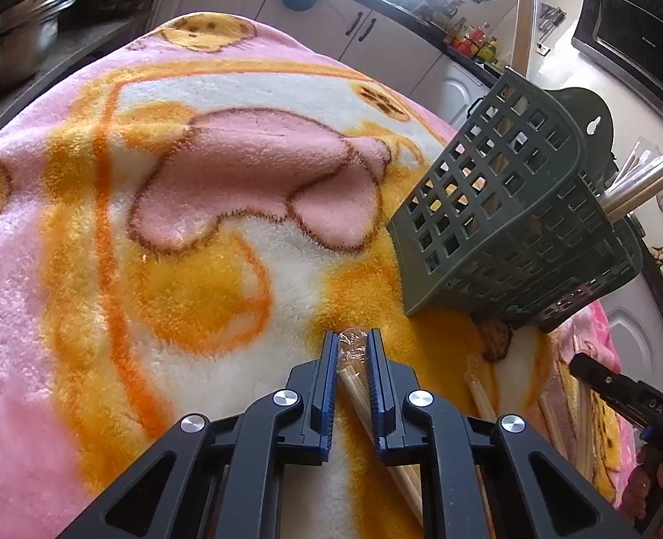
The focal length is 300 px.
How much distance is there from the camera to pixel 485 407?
0.13 m

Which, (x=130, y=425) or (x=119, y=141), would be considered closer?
(x=130, y=425)

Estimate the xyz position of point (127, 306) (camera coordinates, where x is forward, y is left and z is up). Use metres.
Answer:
(0.088, 0.073, -0.013)

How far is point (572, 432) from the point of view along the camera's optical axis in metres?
0.16

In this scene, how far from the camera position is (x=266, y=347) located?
0.10 meters

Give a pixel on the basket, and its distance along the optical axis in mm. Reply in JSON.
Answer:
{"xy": [508, 215], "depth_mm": 103}

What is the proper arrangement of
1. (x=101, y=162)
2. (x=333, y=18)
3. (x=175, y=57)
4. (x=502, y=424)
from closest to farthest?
(x=502, y=424) < (x=101, y=162) < (x=175, y=57) < (x=333, y=18)

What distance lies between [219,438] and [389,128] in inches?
12.31

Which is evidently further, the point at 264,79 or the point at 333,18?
the point at 333,18

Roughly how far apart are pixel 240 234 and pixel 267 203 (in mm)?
26

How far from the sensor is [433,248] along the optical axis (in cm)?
14.3

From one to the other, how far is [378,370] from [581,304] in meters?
0.21

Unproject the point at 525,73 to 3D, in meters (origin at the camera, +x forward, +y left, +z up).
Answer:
(0.102, -0.095, 0.099)

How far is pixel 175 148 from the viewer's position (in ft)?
0.41

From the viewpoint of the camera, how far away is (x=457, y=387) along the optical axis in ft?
0.44

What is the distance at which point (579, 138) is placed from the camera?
0.07 metres

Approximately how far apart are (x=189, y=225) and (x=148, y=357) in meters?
0.06

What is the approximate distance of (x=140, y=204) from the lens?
0.11 metres
